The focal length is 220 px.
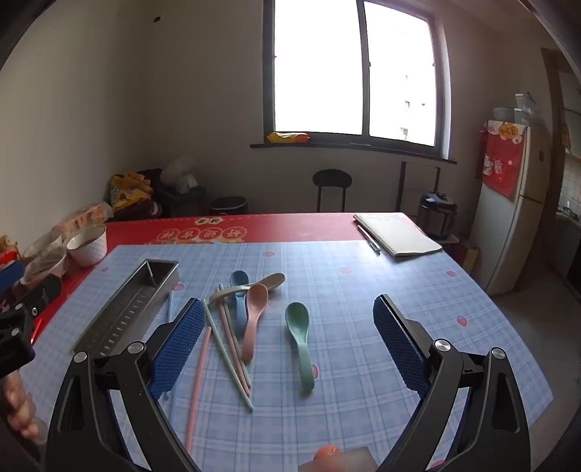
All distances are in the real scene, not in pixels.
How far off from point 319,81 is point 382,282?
56.16 inches

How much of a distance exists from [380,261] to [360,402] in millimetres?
341

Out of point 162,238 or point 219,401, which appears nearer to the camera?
point 219,401

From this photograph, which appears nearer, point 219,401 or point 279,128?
point 219,401

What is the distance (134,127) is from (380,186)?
171.8 centimetres

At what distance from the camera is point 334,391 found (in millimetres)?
230

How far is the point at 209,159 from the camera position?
132.3 centimetres

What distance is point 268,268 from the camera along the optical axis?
481 millimetres

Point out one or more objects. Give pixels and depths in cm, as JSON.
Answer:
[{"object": "pen", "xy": [369, 238], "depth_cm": 57.8}, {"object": "notebook", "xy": [397, 234], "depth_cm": 59.5}]

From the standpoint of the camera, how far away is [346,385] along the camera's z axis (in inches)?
9.32

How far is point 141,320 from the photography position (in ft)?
0.95

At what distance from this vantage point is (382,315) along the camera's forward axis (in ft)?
0.31

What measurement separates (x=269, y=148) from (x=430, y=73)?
150.3 centimetres

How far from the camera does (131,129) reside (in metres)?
1.05

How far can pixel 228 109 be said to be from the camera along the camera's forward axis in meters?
1.20

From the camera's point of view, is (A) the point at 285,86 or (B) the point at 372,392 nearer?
(B) the point at 372,392

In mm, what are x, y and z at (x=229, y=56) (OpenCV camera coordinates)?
(-361, -1180, 1031)

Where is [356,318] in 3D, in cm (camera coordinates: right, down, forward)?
(11.4, 12.7, 34.1)
